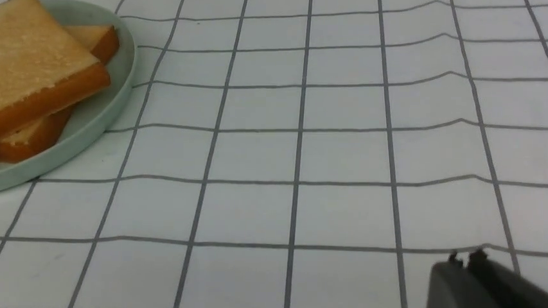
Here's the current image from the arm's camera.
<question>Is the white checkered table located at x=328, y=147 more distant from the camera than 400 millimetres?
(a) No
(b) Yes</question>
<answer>(a)</answer>
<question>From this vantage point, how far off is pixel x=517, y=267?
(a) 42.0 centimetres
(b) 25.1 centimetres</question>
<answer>(b)</answer>
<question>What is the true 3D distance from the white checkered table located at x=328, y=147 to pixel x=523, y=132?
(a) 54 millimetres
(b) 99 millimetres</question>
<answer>(b)</answer>
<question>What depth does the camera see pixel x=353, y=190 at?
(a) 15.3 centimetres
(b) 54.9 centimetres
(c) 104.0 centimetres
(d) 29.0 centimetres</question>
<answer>(d)</answer>
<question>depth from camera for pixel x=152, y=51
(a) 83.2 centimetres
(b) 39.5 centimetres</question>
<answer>(b)</answer>
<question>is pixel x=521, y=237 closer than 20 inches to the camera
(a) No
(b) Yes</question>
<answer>(b)</answer>
